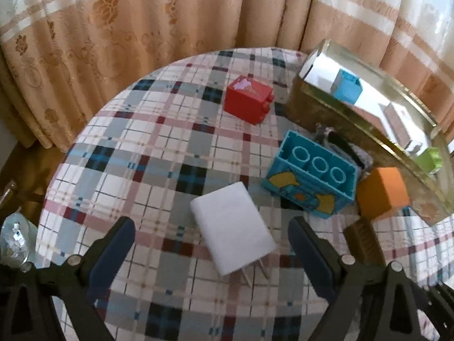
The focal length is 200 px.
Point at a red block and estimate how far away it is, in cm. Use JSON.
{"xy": [249, 98], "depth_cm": 17.4}
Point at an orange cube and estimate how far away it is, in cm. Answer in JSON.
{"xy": [377, 205], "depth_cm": 12.0}
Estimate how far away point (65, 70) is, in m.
0.43
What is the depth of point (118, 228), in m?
0.09
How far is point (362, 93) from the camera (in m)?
0.23
